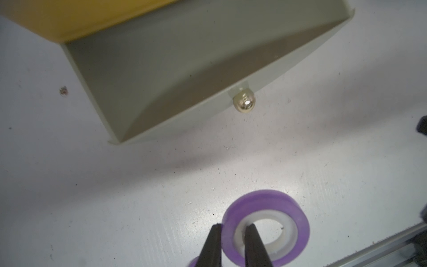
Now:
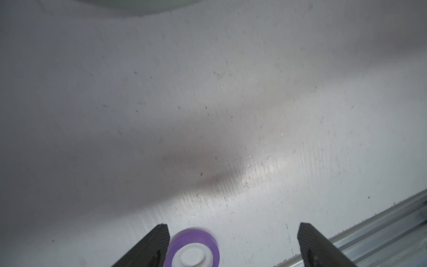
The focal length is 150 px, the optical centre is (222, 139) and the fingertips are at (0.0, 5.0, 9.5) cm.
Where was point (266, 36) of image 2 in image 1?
[259, 122]
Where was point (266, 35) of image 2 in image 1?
[259, 121]
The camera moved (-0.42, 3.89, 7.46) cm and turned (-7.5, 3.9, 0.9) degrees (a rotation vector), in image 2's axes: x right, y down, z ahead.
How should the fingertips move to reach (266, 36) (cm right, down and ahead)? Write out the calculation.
In image 1: (259, 122)
Lens distortion: small, but non-square pixels can throw off triangulation
Depth by eye ≈ 14.5 cm
Right of the camera ≈ 4.3 cm
Down from the camera ≈ -9.4 cm
From the fingertips = (right, down, depth) - fingertips = (4.3, -9.4, 14.5) - (0.0, 5.0, 9.5) = (4.3, -14.4, 5.0) cm
Between the fingers? no
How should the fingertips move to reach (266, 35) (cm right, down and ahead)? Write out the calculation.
In image 1: (259, 121)
Lens distortion: small, but non-square pixels can throw off triangulation
Depth by eye ≈ 14.5 cm
Right of the camera ≈ 4.3 cm
Down from the camera ≈ -9.5 cm
From the fingertips = (right, down, depth) - fingertips = (4.3, -9.5, 14.5) - (0.0, 5.0, 9.5) = (4.3, -14.5, 5.0) cm
Between the fingers? no
